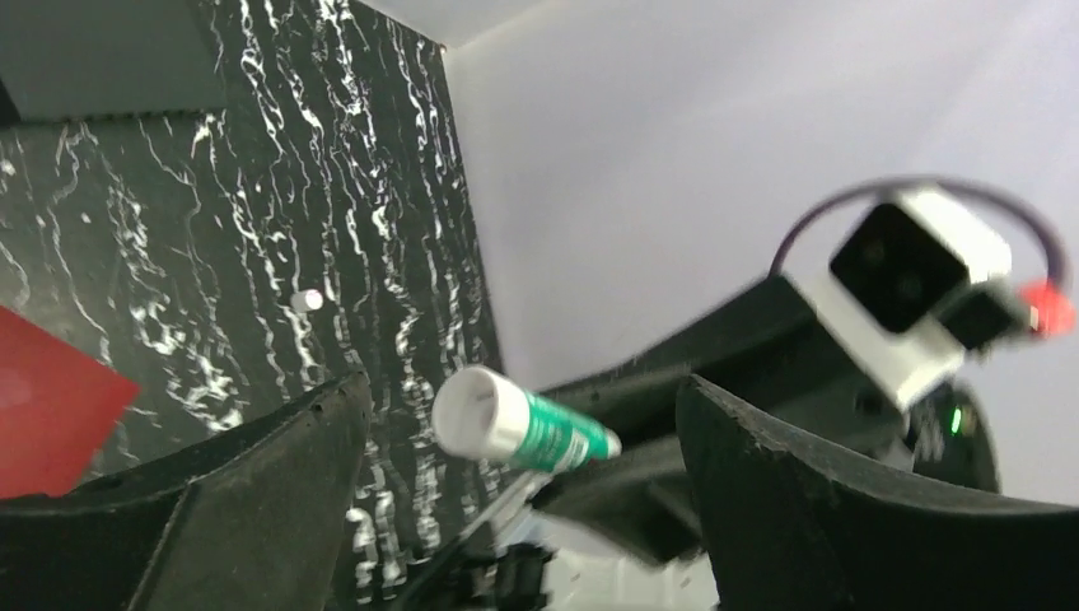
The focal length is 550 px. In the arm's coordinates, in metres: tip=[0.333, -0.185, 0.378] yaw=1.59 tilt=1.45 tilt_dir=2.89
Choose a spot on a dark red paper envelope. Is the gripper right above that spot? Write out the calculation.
Dark red paper envelope: pixel (65, 395)
Where the gripper would land: left of the image
Gap right in the image ≈ 0.058 m
Gap up in the image ≈ 0.044 m
Image right, in the arm's axes = (cos(yaw), sin(yaw)) = (cos(1.59), sin(1.59)) = (-0.019, 1.000)
Image up, in the arm's axes = (-sin(yaw), cos(yaw)) = (-1.000, -0.019)
Move = gap right · image right + gap up · image up = 0.058 · (-0.019, 1.000) + 0.044 · (-1.000, -0.019) = (-0.045, 0.057) m
Goal = tip + move = (0.333, -0.185) + (-0.045, 0.057) = (0.288, -0.128) m
Length of the move = √((-0.045)² + 0.057²) = 0.073 m
Lined up (within 0.02 m)? 0.073 ≥ 0.02, so no
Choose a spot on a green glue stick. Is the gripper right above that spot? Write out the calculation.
Green glue stick: pixel (496, 423)
Where the gripper would land: left of the image
Gap right in the image ≈ -0.024 m (measured parallel to the ground, though from here the point appears right of the landing spot)
Gap up in the image ≈ -0.018 m
Image right, in the arm's axes = (cos(yaw), sin(yaw)) = (cos(1.59), sin(1.59)) = (-0.019, 1.000)
Image up, in the arm's axes = (-sin(yaw), cos(yaw)) = (-1.000, -0.019)
Move = gap right · image right + gap up · image up = -0.024 · (-0.019, 1.000) + (-0.018) · (-1.000, -0.019) = (0.018, -0.024) m
Goal = tip + move = (0.333, -0.185) + (0.018, -0.024) = (0.351, -0.209) m
Length of the move = √(0.018² + (-0.024)²) = 0.030 m
Lined up (within 0.02 m)? 0.030 ≥ 0.02, so no
